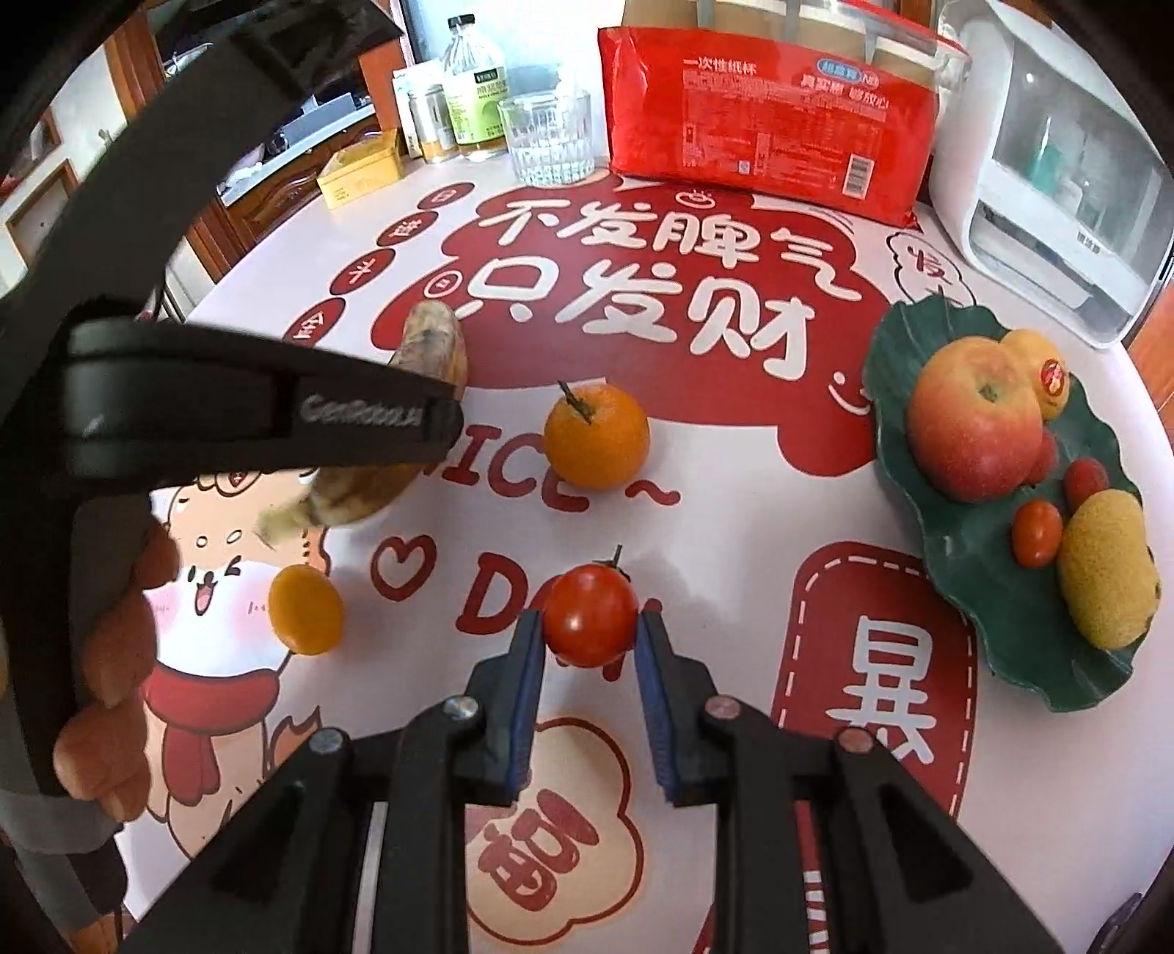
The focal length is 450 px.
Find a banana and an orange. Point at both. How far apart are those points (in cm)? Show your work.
Banana: at (344, 494), depth ≈ 13.4 cm
Orange: at (596, 428), depth ≈ 15.2 cm
Gap in the image plane ≈ 8.7 cm
Depth gap = 15.2 - 13.4 = 1.8 cm
Distance = √(gap in the image plane² + depth gap²) = √(8.7² + 1.8²) = 8.9 cm
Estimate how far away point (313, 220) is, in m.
0.387
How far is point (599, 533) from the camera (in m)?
0.168
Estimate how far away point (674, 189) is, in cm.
30.8
